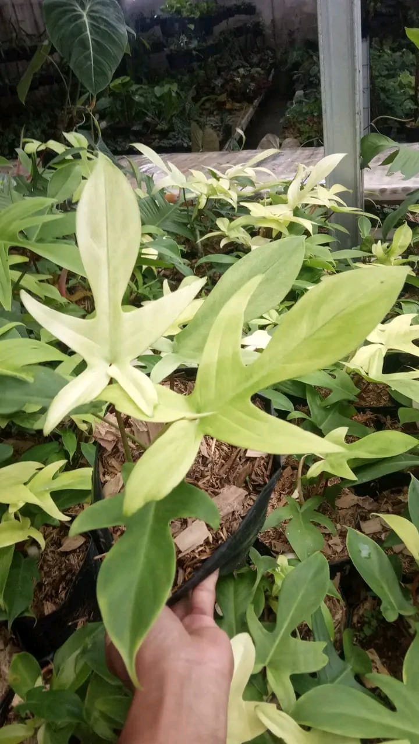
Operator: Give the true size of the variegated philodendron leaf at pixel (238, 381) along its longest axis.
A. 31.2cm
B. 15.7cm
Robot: A
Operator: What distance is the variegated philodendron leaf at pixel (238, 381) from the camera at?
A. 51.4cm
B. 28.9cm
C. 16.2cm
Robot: A
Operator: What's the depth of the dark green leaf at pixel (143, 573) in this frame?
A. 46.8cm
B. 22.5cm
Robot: A
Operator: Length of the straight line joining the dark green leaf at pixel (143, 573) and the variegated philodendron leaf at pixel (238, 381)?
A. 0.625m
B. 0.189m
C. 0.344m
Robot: B
